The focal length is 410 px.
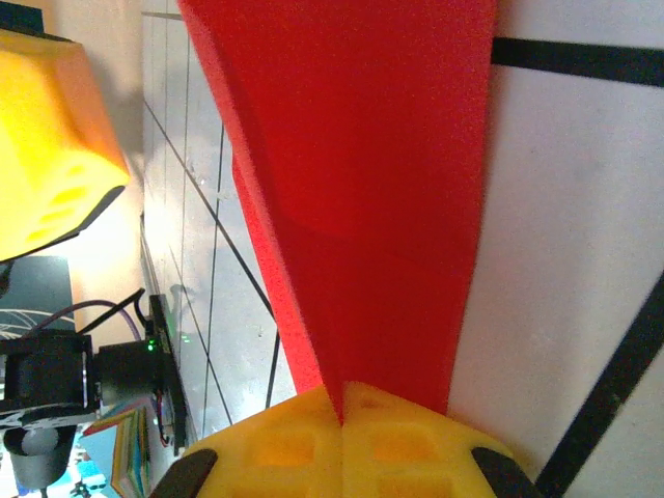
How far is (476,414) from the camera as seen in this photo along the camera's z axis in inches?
2.93

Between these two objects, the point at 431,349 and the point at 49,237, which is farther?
the point at 49,237

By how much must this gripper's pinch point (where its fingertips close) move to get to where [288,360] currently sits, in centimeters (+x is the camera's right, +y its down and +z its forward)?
(-1.7, 0.3, 5.1)

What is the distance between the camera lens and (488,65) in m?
0.064

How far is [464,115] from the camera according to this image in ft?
0.217

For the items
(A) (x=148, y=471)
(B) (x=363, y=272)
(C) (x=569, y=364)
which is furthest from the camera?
(A) (x=148, y=471)

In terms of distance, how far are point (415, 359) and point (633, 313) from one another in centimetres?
3.8

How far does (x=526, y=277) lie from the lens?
6.4 cm

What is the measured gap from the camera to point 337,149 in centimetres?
7.5

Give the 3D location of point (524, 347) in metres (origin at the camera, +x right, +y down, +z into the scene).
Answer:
(0.031, 0.015, 0.065)

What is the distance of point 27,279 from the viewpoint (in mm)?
642

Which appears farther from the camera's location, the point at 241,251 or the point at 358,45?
the point at 241,251

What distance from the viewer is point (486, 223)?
0.070 meters

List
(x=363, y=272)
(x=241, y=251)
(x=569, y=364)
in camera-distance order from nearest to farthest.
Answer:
(x=569, y=364) → (x=363, y=272) → (x=241, y=251)

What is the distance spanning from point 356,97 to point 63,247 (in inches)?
28.26

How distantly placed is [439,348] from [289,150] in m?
0.046

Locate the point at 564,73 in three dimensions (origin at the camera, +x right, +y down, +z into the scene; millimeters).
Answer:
(33, -25, 57)

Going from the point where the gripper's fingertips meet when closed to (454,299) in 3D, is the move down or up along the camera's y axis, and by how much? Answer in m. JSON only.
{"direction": "up", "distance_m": 0.026}

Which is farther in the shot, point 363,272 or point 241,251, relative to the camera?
point 241,251

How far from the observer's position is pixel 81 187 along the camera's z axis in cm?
8.9

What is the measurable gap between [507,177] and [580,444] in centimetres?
4.1

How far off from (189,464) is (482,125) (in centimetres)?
6.9

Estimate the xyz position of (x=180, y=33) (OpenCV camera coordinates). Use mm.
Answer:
(-110, -160, 295)

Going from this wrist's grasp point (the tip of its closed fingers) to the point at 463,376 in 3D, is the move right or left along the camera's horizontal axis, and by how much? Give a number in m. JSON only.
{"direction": "right", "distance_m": 0.023}

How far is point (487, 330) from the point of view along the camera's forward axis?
0.071 m

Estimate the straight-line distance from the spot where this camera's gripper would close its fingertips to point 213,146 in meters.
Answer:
0.181
